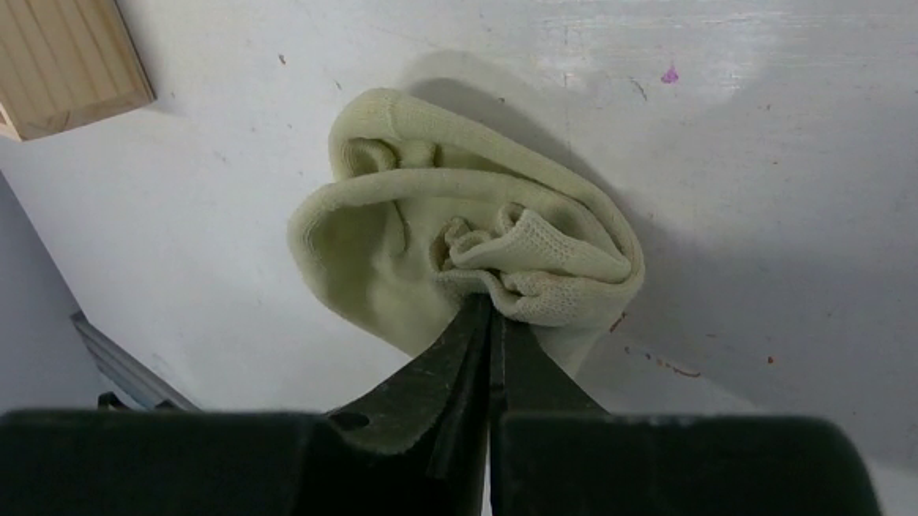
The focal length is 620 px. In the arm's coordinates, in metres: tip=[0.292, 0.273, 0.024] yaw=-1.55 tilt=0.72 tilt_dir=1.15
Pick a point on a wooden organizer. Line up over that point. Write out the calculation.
Wooden organizer: pixel (71, 71)
Where the gripper would land: (531, 278)
Error right in the image ≈ -0.192 m
Error up in the image ≈ 0.022 m
Image right, in the arm's axes = (cos(yaw), sin(yaw)) = (cos(-1.55), sin(-1.55)) = (0.021, -1.000)
Image up, in the arm's axes = (-sin(yaw), cos(yaw)) = (1.000, 0.021)
Move = error right * image right + error up * image up = -0.192 * (0.021, -1.000) + 0.022 * (1.000, 0.021) = (0.018, 0.192) m
Target = tip + move = (0.292, 0.273) + (0.018, 0.192) = (0.310, 0.465) m
Distance to move = sqrt(0.018^2 + 0.192^2) = 0.193 m
Lined up to begin with (within 0.02 m)? 0.193 >= 0.02, so no
